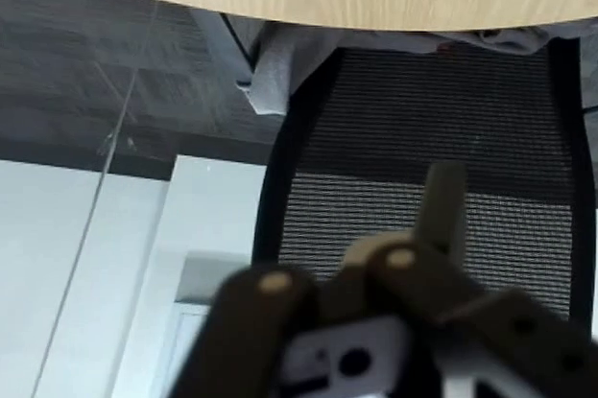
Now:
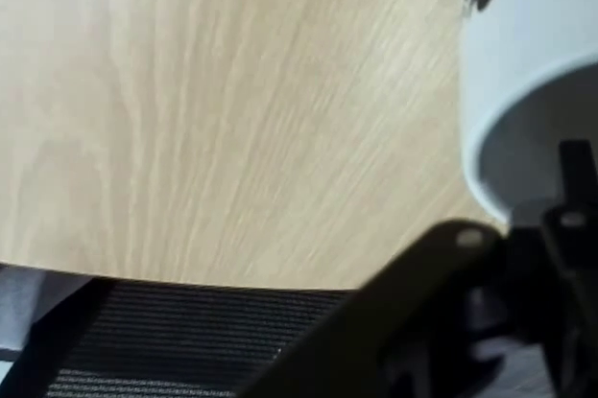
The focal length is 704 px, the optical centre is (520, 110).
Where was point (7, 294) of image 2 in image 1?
[270, 71]
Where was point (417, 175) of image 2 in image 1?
out of view
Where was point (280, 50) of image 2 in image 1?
out of view
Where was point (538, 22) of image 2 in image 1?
out of view
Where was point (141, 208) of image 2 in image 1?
out of view
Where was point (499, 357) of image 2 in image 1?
on the gripper
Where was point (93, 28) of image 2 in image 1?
out of view
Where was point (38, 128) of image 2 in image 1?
out of view
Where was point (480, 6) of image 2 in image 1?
out of view
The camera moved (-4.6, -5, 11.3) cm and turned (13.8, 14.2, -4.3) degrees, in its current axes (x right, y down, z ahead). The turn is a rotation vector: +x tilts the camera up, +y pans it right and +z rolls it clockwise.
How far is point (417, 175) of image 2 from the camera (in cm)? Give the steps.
Same point in image 1: out of view, so can't triangulate
Depth by eye ~ 34.2 cm
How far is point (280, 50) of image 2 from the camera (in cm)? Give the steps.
Same point in image 1: out of view, so can't triangulate
Depth by eye ~ 26.6 cm
